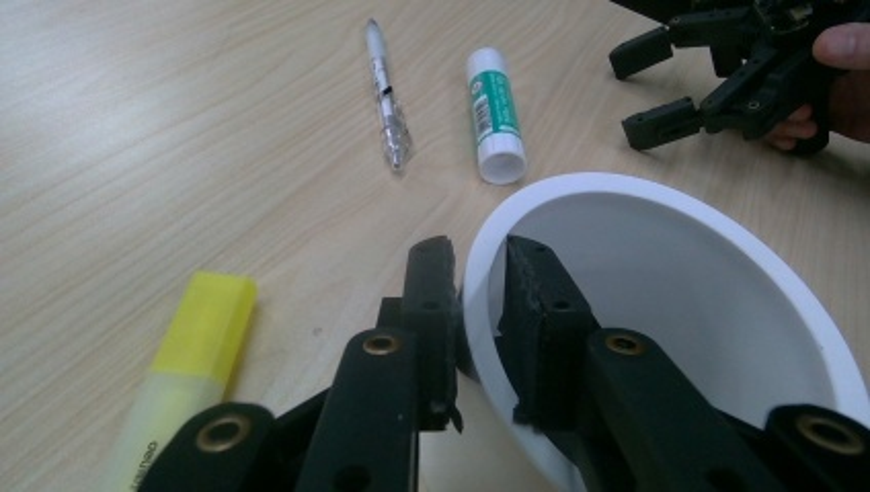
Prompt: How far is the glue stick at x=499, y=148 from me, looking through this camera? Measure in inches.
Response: 9.1

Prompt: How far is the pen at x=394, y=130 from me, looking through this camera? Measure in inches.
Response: 9.7

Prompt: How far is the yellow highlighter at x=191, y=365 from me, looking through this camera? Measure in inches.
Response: 5.9

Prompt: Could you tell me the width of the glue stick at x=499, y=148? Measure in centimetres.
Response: 2.3

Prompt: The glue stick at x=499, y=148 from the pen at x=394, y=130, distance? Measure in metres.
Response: 0.059

